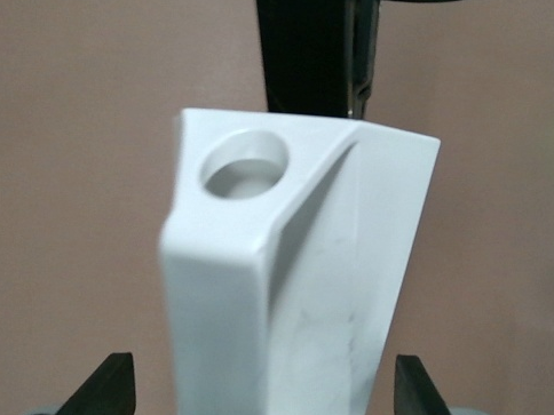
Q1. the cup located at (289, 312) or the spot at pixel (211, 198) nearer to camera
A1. the spot at pixel (211, 198)

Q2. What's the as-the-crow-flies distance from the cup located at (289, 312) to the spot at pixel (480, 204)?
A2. 537 mm

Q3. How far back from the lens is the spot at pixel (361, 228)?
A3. 147 mm

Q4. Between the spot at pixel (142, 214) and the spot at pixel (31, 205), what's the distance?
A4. 129 mm

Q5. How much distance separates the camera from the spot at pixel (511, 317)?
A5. 576 mm

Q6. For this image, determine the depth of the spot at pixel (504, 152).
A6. 622 mm

